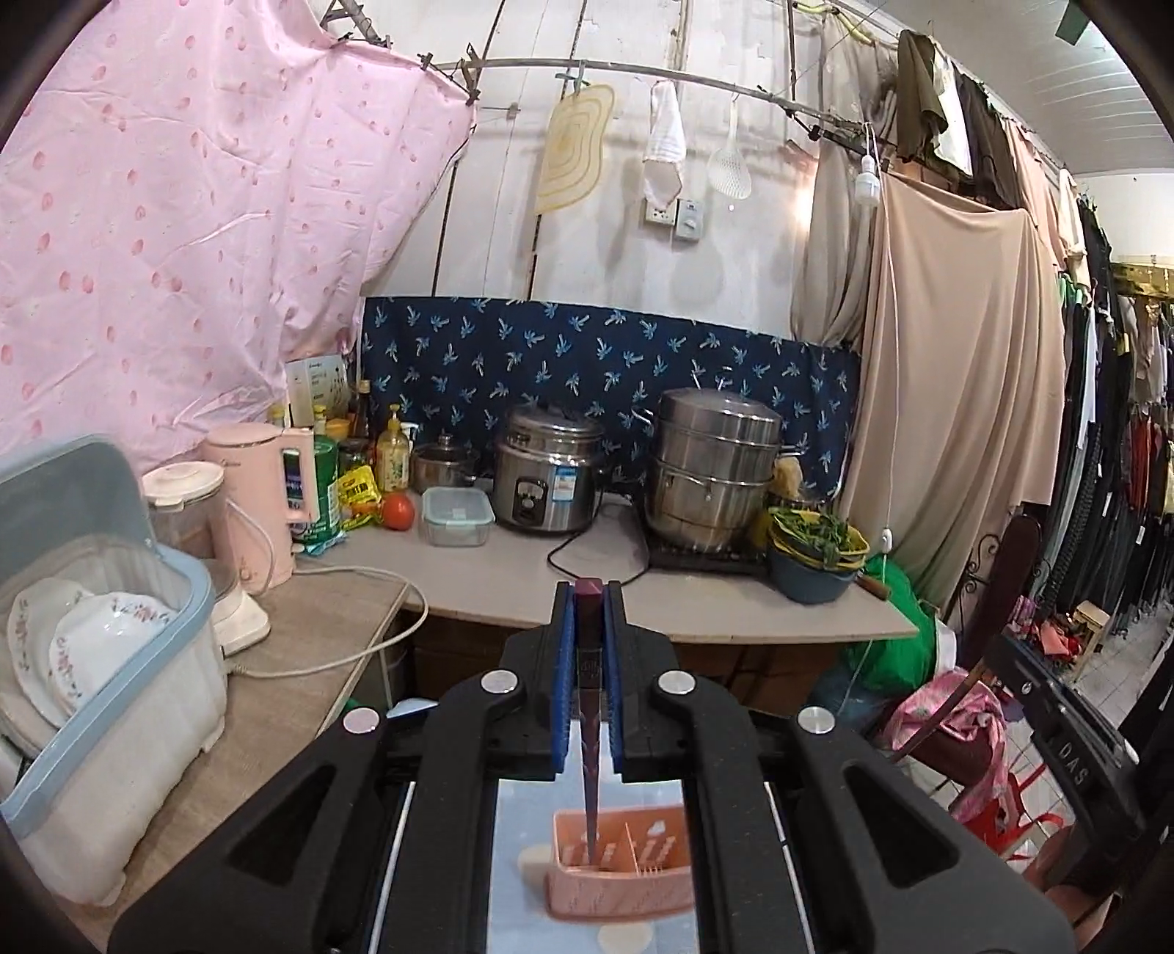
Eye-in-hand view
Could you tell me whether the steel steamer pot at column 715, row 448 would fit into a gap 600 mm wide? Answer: Yes.
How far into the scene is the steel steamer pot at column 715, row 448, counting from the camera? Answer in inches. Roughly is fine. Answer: 34 in.
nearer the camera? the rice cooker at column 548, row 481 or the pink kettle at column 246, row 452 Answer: The pink kettle.
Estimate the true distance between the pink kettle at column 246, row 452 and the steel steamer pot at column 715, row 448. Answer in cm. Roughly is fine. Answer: 82 cm.
